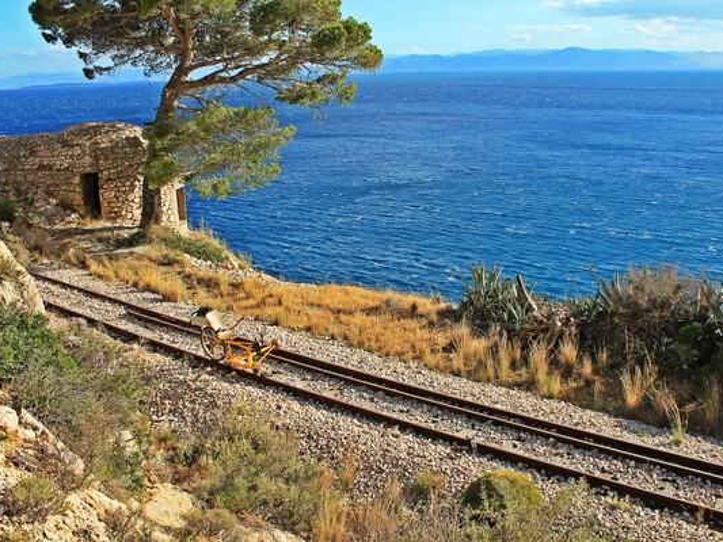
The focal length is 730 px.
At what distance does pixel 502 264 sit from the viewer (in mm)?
30441

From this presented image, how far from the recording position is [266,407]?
35.0 ft

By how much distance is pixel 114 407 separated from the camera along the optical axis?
29.9 ft

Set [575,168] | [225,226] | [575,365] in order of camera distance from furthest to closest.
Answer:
[575,168]
[225,226]
[575,365]

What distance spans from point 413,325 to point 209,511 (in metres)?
8.98

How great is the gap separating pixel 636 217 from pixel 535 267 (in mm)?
11738

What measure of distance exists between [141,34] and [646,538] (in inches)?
756

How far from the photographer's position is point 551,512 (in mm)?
7730

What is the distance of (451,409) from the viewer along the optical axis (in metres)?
10.8

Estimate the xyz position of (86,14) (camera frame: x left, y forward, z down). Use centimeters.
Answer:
(723, 1922, -675)

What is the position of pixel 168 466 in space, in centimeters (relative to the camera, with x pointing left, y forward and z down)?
(227, 860, 231)

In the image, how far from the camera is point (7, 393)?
7.77 meters

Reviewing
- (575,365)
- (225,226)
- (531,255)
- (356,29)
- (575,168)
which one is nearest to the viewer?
(575,365)

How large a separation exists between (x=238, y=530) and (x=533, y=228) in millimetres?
32136

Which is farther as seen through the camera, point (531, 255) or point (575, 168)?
point (575, 168)

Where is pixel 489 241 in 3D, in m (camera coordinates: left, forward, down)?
(-6.10, 34.78, -1.39)

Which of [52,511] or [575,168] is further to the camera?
[575,168]

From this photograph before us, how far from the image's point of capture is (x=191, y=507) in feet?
24.6

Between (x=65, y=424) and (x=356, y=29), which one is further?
(x=356, y=29)

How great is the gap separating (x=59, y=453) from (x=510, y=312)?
10.4 m

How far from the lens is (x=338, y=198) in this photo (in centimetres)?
4517

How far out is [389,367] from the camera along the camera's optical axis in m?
12.8

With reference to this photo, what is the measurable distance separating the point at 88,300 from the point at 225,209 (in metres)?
28.2
